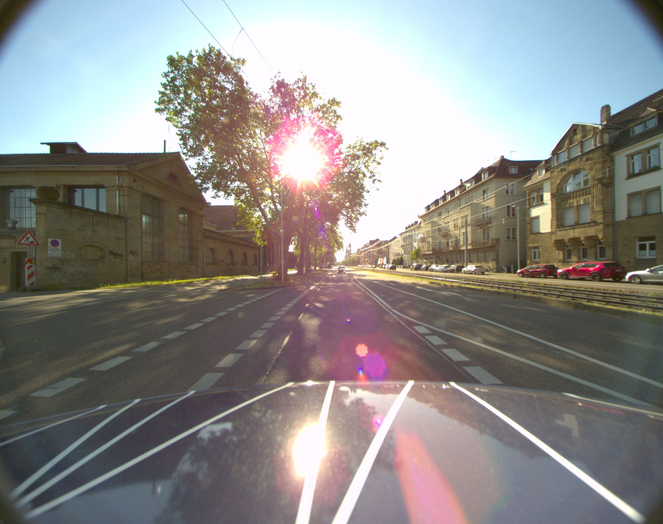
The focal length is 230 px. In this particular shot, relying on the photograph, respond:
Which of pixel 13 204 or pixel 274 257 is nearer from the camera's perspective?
pixel 13 204

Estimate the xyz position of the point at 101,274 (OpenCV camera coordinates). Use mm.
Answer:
(-14141, 577, 14247)

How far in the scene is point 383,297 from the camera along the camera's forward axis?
1081 cm

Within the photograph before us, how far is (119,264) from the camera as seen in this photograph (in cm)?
1534

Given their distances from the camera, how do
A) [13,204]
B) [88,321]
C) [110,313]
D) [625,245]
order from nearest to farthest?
[88,321]
[110,313]
[13,204]
[625,245]

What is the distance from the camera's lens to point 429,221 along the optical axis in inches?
2437

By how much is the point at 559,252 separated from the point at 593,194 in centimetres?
687

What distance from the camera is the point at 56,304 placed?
27.9 feet

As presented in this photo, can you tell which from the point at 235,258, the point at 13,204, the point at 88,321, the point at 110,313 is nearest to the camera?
the point at 88,321

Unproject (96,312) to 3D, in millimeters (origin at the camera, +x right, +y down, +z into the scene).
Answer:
(-7651, 1562, 7548)

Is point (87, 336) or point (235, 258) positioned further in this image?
point (235, 258)

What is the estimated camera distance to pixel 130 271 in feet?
52.5

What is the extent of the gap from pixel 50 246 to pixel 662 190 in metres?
41.5

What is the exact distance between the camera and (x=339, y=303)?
375 inches

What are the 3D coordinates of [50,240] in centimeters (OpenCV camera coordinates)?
(-1413, -118, 1165)

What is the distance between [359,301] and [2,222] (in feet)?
82.2

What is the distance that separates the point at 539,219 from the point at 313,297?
34.0 meters

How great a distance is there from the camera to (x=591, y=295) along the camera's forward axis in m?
11.3

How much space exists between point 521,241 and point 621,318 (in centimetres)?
4008

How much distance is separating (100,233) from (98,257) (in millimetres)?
1504

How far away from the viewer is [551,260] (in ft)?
92.9

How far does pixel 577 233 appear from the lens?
2424cm

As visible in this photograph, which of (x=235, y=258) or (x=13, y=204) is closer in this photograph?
(x=13, y=204)
